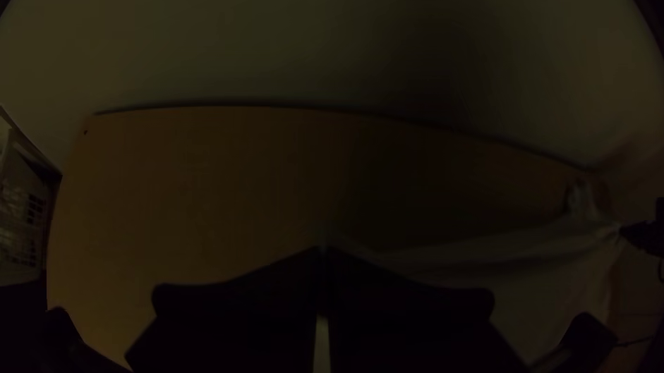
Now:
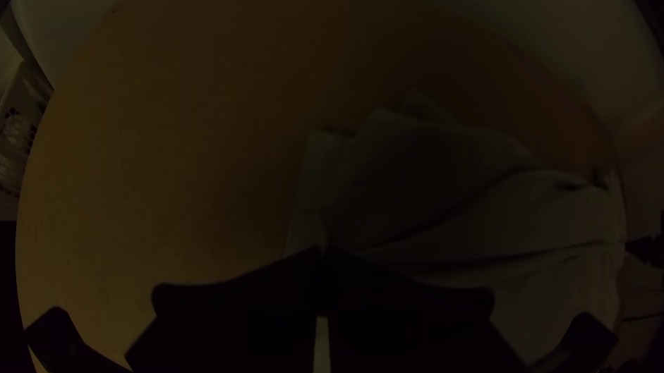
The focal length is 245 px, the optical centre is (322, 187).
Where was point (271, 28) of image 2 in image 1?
[255, 235]
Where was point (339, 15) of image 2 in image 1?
[330, 202]
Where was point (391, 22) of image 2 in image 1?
[389, 197]
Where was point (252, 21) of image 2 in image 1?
[233, 219]
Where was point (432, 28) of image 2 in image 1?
[436, 186]
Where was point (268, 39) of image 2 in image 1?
[254, 255]
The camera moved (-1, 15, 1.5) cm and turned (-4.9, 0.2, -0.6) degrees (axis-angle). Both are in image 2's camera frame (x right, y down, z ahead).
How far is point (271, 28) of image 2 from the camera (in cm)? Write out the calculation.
Same point in image 1: (255, 235)
Lens distortion: too large to triangulate
Estimated depth ≈ 16.5 cm
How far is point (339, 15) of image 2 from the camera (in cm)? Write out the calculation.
Same point in image 1: (330, 202)
Lens distortion: too large to triangulate
Estimated depth ≈ 18.0 cm
